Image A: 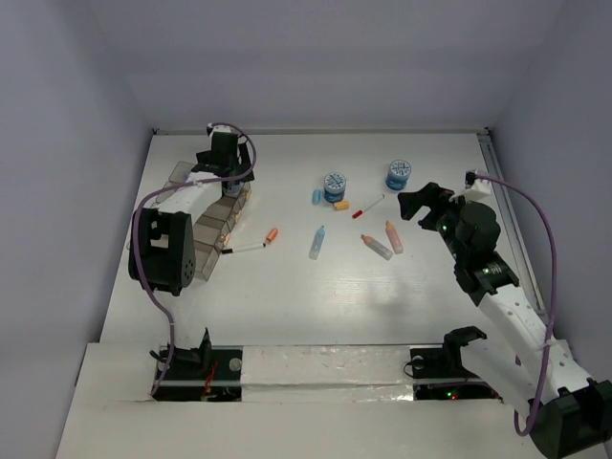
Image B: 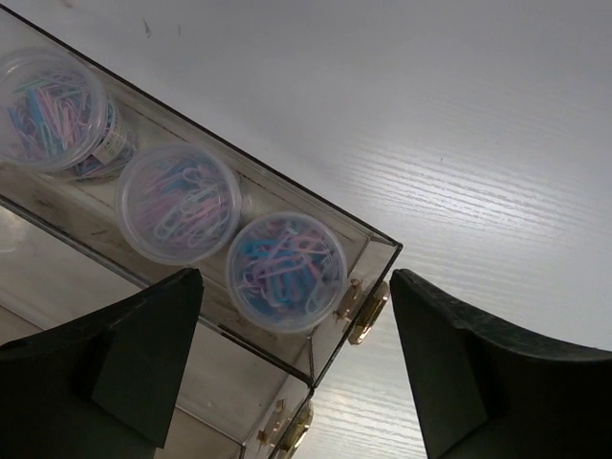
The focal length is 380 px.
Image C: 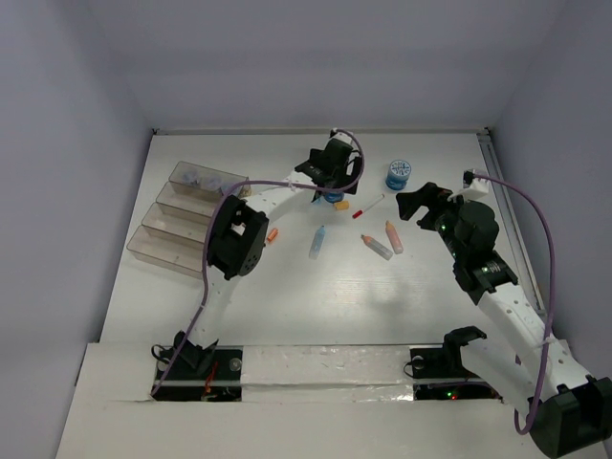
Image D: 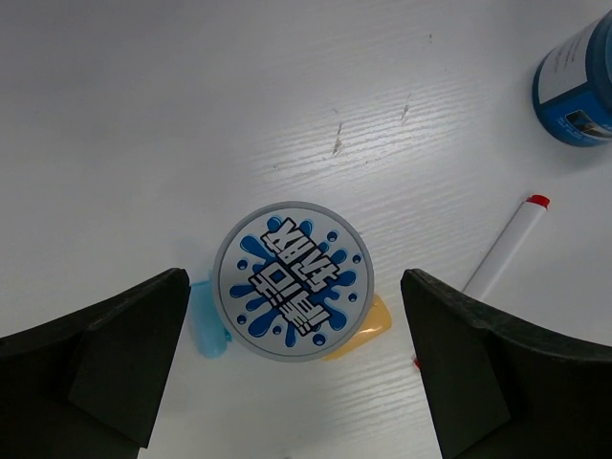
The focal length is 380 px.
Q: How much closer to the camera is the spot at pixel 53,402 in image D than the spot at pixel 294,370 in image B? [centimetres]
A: 11.0
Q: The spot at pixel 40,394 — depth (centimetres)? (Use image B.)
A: 6.3
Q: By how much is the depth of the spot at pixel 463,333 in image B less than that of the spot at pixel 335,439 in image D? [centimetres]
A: 13.5
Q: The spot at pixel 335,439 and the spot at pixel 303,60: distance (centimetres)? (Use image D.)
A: 21.9
